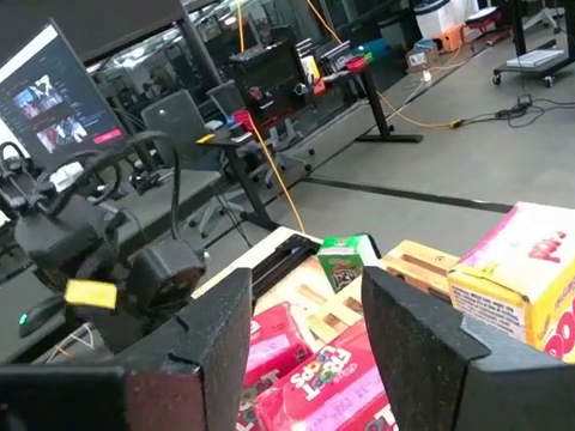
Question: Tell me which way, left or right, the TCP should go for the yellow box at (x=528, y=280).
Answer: right

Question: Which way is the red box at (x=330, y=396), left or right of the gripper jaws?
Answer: right

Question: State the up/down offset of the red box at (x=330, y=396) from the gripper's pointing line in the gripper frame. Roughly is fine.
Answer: down by 8 cm

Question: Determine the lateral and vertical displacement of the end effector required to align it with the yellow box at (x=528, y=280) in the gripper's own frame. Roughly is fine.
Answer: right by 10 cm; down by 3 cm

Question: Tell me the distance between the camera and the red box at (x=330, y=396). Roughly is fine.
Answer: 17 cm

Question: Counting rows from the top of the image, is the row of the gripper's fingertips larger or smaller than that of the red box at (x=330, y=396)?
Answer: smaller

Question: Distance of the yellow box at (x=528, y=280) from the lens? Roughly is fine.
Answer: 17 cm

